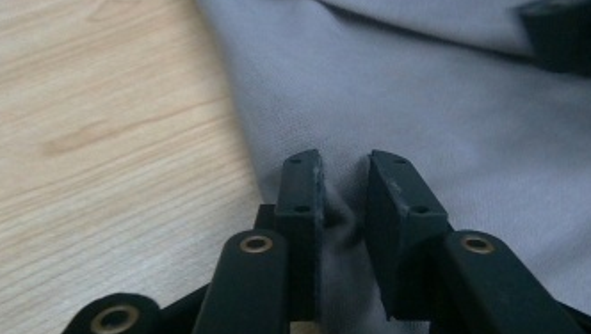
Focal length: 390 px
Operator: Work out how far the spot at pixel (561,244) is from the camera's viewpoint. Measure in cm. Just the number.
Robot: 9.5
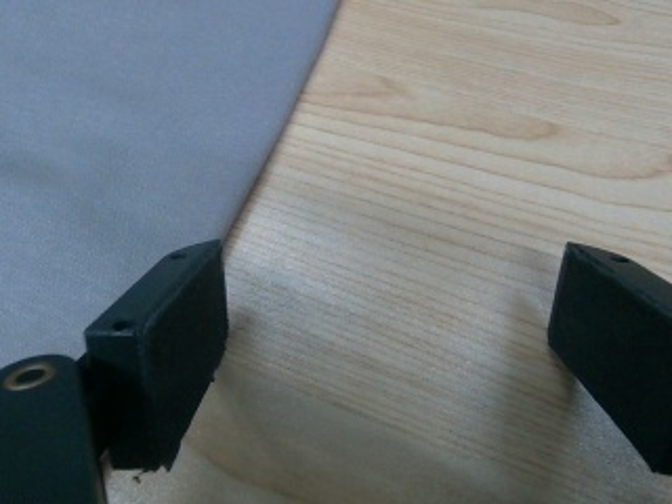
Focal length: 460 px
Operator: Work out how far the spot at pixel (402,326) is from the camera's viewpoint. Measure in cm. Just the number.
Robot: 10.4
